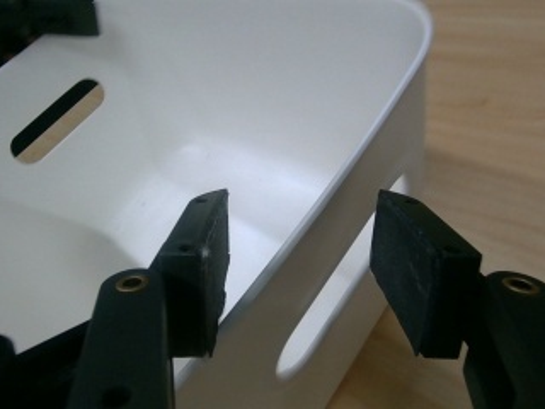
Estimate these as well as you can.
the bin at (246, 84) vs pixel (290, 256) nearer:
pixel (290, 256)
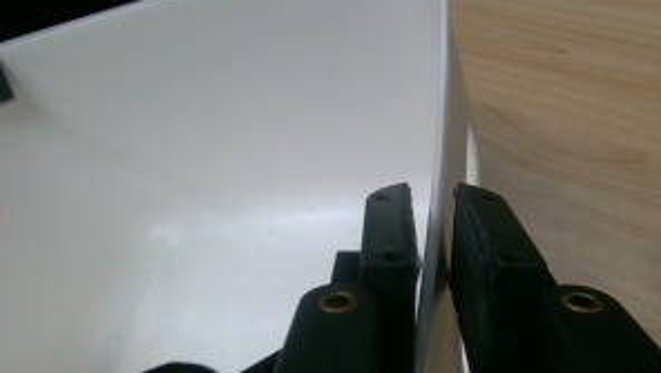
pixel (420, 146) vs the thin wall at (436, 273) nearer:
the thin wall at (436, 273)
